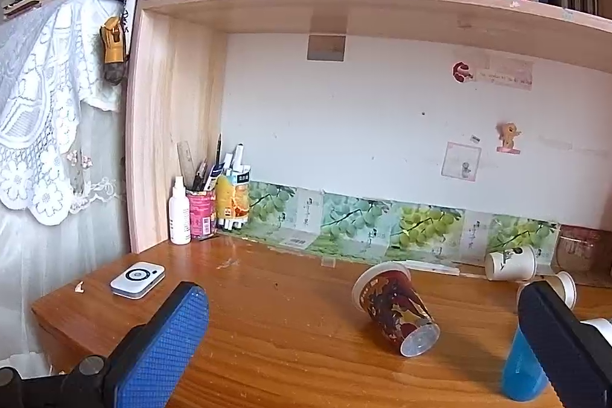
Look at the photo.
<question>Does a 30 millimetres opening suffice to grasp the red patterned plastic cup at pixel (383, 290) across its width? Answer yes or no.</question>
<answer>No</answer>
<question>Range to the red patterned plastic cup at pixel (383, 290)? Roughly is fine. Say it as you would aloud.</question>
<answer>Four hundred sixty millimetres</answer>
